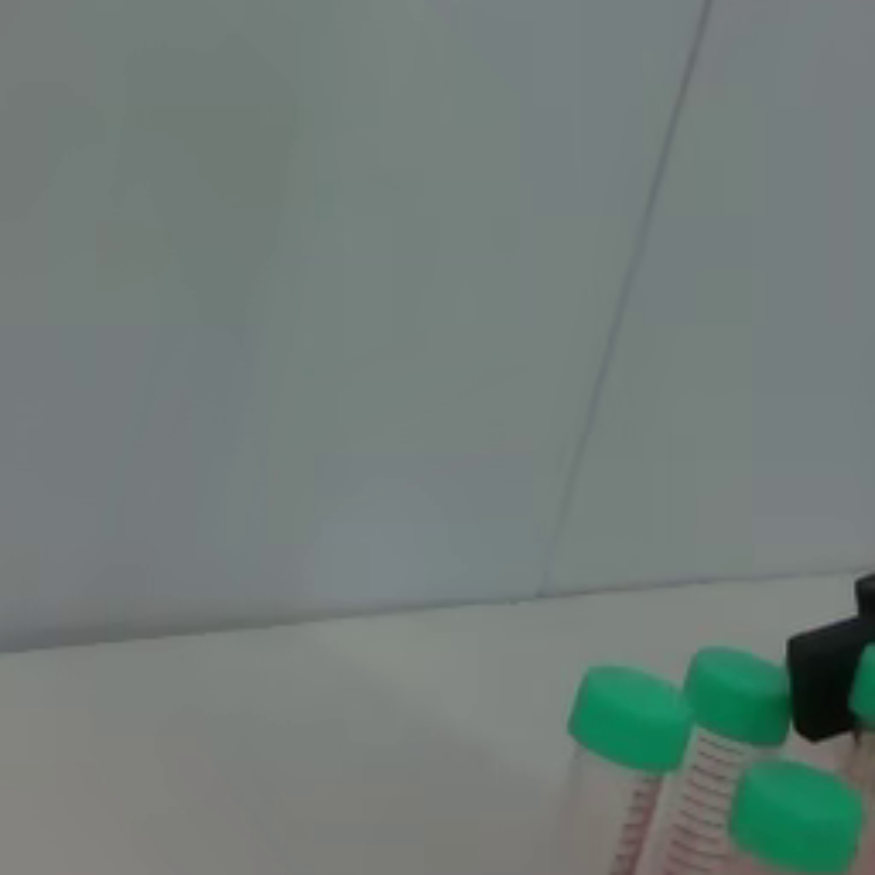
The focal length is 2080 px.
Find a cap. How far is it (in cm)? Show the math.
Position in the image: (630, 722)
Edges: (574, 699), (688, 737)
Span in the image = √((688 − 574)² + (737 − 699)²) = 120 px
Actual span ≈ 2.1 cm
Depth = focal length × actual span ÷ span in the image = 2080 × 2.1 ÷ 120 = 36.4 cm
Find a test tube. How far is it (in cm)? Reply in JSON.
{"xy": [798, 818], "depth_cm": 35.2}
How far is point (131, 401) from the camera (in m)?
0.627
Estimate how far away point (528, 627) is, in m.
0.751
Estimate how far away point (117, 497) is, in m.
0.634
